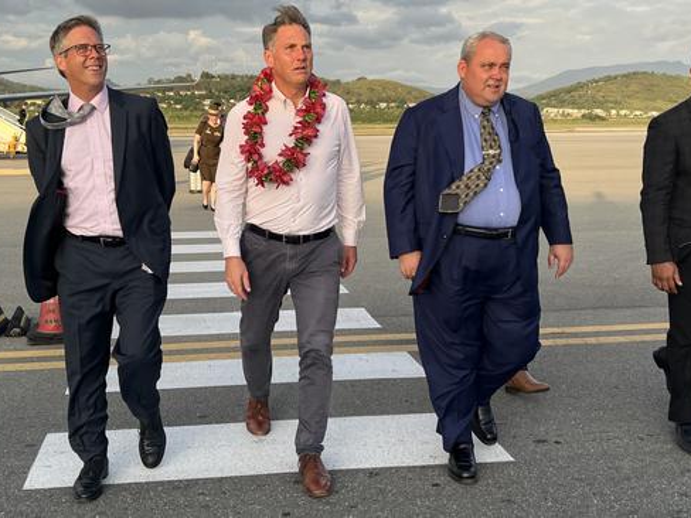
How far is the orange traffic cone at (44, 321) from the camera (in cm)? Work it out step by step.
Endpoints: (52, 298), (52, 344)
Physical span: about 34.6 cm
Apparent span = 344 - 298 = 46 px
Focal length: about 810 px
Distance from the camera = focal length * physical span / apparent span = 810 * 34.6 / 46 = 609.3 cm
